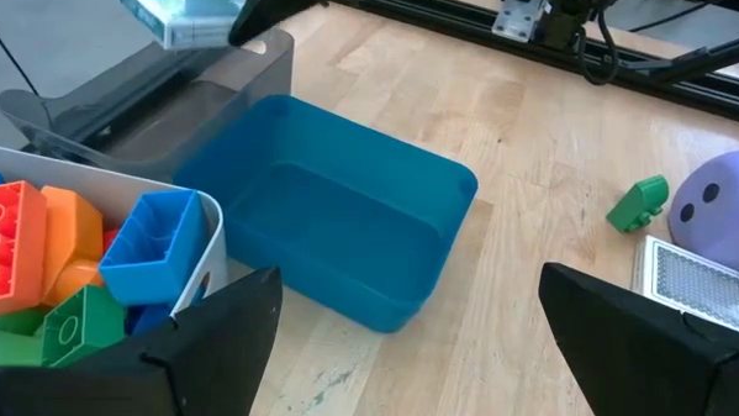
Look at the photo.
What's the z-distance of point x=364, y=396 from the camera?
~252mm
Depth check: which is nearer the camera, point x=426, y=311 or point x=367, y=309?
point x=367, y=309
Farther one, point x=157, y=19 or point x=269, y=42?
point x=269, y=42
